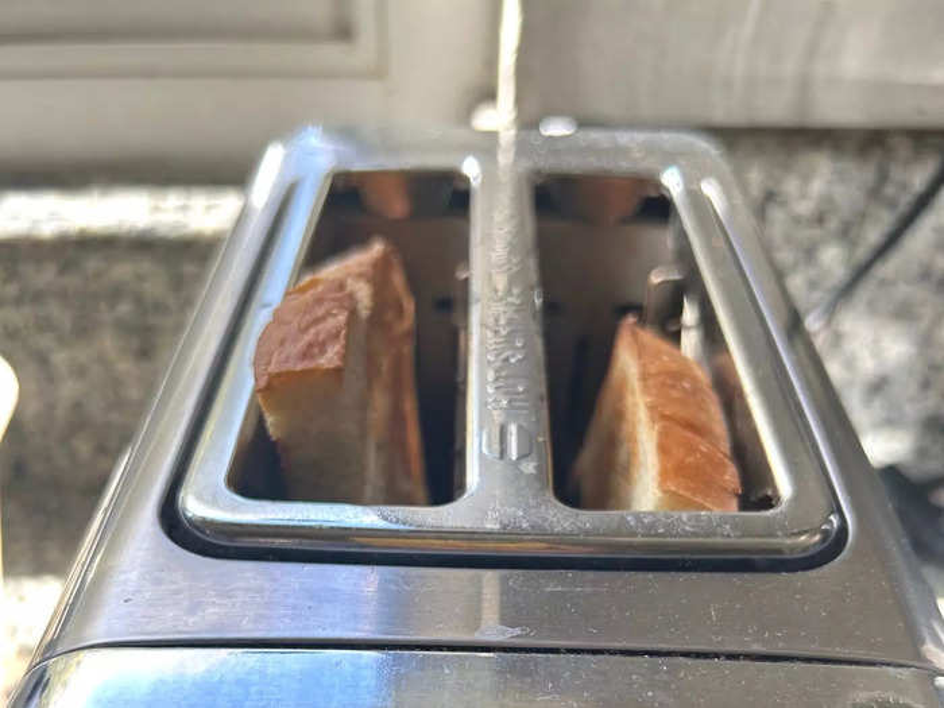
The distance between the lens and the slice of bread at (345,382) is 10.8 inches.
